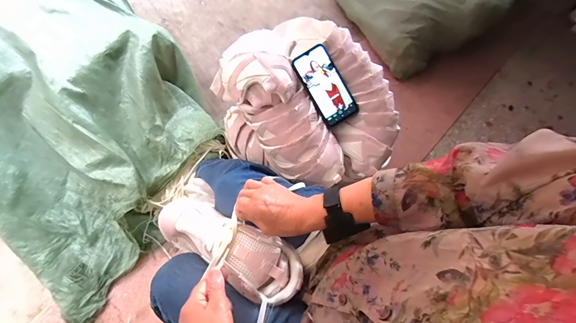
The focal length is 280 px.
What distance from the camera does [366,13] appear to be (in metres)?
1.088

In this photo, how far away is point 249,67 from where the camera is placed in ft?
1.737

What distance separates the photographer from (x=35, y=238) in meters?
0.698

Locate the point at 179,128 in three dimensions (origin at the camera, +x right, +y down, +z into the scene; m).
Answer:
(-0.322, -0.100, 0.824)

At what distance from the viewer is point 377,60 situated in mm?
1193

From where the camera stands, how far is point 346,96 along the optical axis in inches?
23.31

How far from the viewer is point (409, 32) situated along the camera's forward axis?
3.311ft

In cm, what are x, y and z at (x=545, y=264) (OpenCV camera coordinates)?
(16.3, 6.5, 17.5)

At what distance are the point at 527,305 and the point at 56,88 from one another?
0.928 m

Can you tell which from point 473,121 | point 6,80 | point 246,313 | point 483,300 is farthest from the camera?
point 473,121

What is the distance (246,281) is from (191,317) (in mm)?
97

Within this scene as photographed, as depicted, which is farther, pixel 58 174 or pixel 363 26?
pixel 363 26

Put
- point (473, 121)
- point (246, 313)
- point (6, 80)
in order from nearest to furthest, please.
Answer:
point (246, 313) < point (6, 80) < point (473, 121)

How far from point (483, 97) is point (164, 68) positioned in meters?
1.263

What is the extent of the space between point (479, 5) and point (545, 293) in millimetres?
1087

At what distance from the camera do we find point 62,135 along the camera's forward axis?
704mm

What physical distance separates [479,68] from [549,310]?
4.364 feet

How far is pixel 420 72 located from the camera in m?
1.156

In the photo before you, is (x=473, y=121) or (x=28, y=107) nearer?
(x=28, y=107)

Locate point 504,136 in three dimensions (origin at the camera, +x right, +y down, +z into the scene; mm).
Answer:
(888, -103, 1137)

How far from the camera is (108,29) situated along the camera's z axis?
2.484ft

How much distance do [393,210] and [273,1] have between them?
124.4 centimetres

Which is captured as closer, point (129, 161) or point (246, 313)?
point (246, 313)
